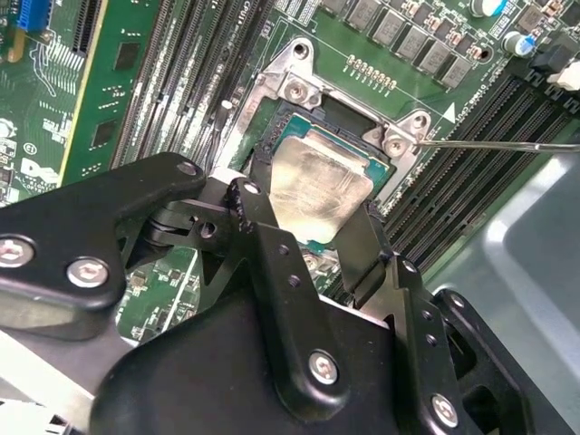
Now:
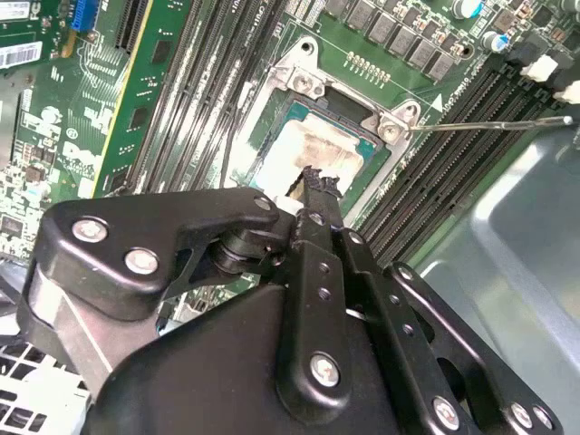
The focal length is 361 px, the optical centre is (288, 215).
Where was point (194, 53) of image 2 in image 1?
[168, 57]
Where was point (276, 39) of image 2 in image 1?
[265, 40]
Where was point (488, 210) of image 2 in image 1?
[503, 231]
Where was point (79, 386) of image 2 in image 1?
[52, 421]
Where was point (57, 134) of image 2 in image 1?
[13, 149]
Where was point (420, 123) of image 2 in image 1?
[430, 136]
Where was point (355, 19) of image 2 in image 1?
[357, 17]
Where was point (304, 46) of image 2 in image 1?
[297, 48]
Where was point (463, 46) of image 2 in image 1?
[481, 49]
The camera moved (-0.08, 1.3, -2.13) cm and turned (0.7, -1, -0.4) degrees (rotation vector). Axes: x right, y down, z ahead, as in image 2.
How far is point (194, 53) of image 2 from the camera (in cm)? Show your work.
Match in image 1: (168, 57)
Lens distortion: small
Corrected for the turn = (168, 57) rotated by (-0.7, 1, 0.4) degrees = (177, 62)
Parallax in x = 177 - 194 = -17 px
Pixels from centre = 177 - 288 = -111 px
Depth = (focal length * move right - pixels from centre * move ahead) / parallax = (361 * (-0.08) - (-111) * (-2.13)) / (-17) = (-28.88 - 236.43) / (-17) = -265.31 / (-17) = 15.6 cm
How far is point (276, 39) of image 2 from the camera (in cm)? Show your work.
Match in image 1: (265, 40)
Lens distortion: small
Corrected for the turn = (265, 40) rotated by (-0.7, 1, 0.4) degrees = (273, 45)
Parallax in y = 45 - 39 = 6 px, too small to triangulate
Depth ~ 15.2 cm
